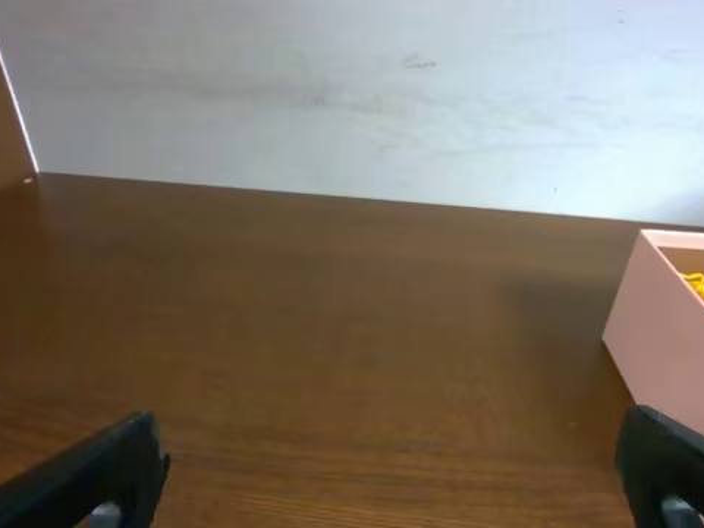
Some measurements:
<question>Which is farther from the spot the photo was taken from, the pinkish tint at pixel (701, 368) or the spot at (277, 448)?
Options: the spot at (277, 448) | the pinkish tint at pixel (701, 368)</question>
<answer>the spot at (277, 448)</answer>
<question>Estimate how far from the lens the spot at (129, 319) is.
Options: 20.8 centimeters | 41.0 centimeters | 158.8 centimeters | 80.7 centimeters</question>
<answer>41.0 centimeters</answer>
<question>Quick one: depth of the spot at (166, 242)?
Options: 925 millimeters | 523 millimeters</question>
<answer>523 millimeters</answer>
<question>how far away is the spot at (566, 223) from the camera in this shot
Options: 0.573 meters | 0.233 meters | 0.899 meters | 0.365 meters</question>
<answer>0.573 meters</answer>
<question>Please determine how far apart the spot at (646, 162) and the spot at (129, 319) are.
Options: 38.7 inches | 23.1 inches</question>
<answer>23.1 inches</answer>
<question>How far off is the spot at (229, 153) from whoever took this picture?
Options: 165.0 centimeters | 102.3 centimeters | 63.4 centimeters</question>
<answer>63.4 centimeters</answer>
